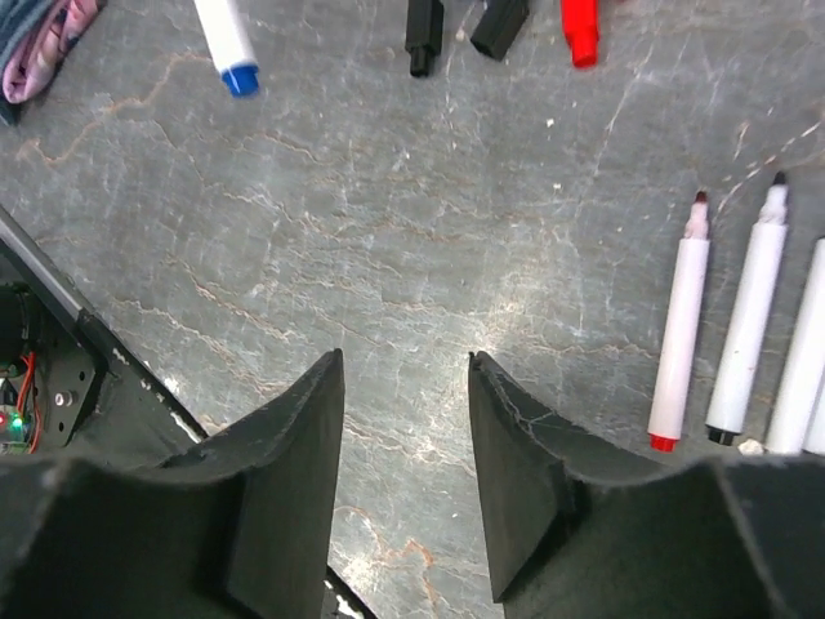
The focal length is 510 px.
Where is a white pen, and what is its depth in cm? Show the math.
Position in the image: (691, 258)
Opposite edges: (660, 450), (704, 192)
Span in the image = √((704 − 660)² + (450 − 192)²) = 262 px
Actual span ≈ 8.7 cm
Depth = focal length × actual span ÷ span in the image = 510 × 8.7 ÷ 262 = 16.9 cm
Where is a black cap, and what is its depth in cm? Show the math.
Position in the image: (428, 32)
Opposite edges: (406, 38), (441, 38)
Span in the image = 441 − 406 = 35 px
Actual span ≈ 1.5 cm
Depth = focal length × actual span ÷ span in the image = 510 × 1.5 ÷ 35 = 21.9 cm
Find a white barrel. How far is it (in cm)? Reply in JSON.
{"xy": [803, 373], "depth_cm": 14.8}
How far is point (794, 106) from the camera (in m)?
0.16
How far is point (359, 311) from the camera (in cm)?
23.4
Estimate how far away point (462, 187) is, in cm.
21.3
